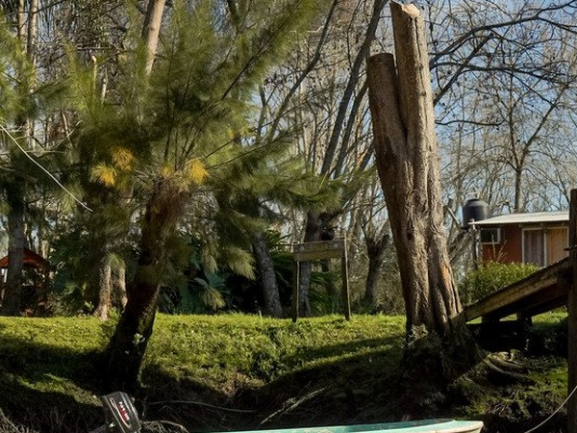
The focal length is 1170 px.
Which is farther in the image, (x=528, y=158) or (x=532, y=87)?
(x=528, y=158)

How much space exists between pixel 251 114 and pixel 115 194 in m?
1.83

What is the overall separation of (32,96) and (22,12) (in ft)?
31.6

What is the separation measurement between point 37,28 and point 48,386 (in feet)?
39.9

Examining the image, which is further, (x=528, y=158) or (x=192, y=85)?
(x=528, y=158)

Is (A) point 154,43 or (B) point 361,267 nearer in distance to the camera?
(A) point 154,43

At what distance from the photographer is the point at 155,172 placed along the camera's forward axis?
44.3ft

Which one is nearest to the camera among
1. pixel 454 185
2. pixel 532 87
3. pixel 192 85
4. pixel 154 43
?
pixel 192 85

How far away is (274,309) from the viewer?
66.5ft

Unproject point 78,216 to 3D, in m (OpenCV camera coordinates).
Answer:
(-2.50, 0.01, 13.98)

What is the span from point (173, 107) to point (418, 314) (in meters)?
3.68

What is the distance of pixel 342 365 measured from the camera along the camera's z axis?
15.0 m

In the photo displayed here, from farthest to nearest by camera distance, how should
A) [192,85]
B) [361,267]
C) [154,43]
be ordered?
[361,267] → [154,43] → [192,85]

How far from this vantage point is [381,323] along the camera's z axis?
16.9 meters

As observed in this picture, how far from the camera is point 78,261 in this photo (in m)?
14.1

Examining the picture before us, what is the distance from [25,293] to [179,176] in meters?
8.61

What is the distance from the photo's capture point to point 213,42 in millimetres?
13369

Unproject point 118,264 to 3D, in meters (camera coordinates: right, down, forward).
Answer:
(-2.12, 0.60, 14.67)

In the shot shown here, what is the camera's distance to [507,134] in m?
38.5

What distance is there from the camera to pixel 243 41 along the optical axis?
13309 millimetres

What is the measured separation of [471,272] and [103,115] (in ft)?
27.2

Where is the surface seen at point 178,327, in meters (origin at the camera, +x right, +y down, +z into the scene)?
(-1.53, 1.54, 16.27)

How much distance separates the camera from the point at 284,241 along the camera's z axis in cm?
2595
